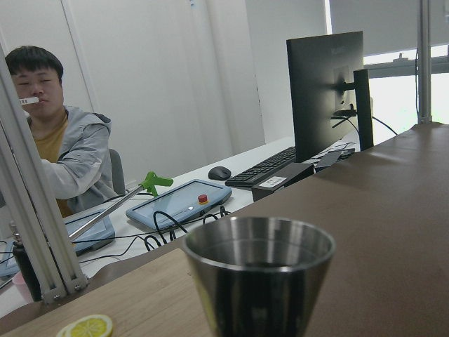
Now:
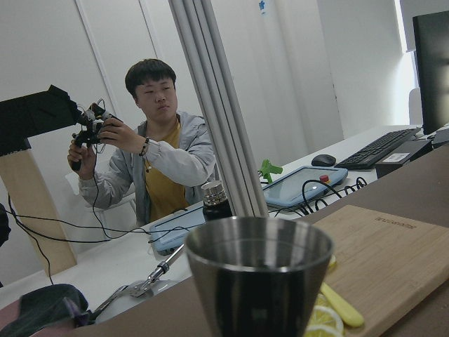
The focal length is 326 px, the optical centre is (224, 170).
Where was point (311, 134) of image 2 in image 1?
[236, 135]
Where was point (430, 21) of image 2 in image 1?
[307, 46]
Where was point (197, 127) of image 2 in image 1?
[83, 128]
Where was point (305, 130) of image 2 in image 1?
[231, 130]
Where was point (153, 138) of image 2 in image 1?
[36, 135]
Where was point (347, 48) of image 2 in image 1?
[274, 52]
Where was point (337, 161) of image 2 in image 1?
[232, 175]
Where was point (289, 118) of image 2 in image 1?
[214, 117]
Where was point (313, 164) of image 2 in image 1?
[208, 176]
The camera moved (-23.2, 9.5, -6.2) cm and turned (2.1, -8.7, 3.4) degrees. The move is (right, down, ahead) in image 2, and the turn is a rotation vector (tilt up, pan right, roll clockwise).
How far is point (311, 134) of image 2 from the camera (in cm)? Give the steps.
Same point in image 1: (236, 135)
Lens distortion: small
Corrected for the turn = (236, 135) rotated by (-2.1, 8.7, -3.4) degrees = (284, 144)
Shift in x = 284 - 311 = -27 px
Pixels from centre = 284 - 224 = 60 px
Depth = (focal length · move right - pixels from centre · move ahead) / shift = (326 · (-23.2) - 60 · (-6.2)) / (-27) = (-7563.2 - (-372)) / (-27) = -7191.2 / (-27) = 266.3 cm
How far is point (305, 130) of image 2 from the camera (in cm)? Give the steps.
Same point in image 1: (231, 130)
Lens distortion: small
Corrected for the turn = (231, 130) rotated by (-2.1, 8.7, -3.4) degrees = (279, 140)
Shift in x = 279 - 305 = -26 px
Pixels from centre = 279 - 224 = 55 px
Depth = (focal length · move right - pixels from centre · move ahead) / shift = (326 · (-23.2) - 55 · (-6.2)) / (-26) = (-7563.2 - (-341)) / (-26) = -7222.2 / (-26) = 277.8 cm
